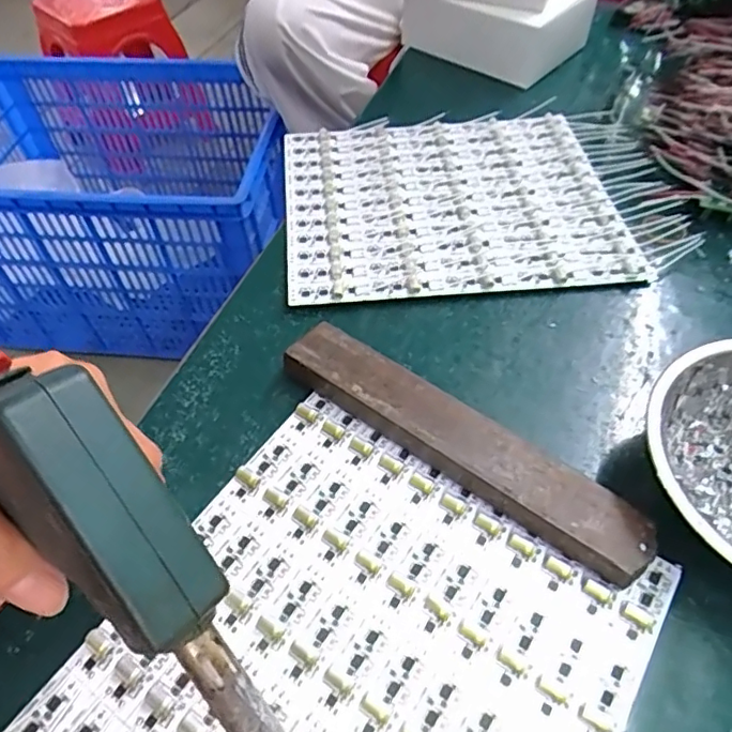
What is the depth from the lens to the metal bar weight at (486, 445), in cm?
30.4
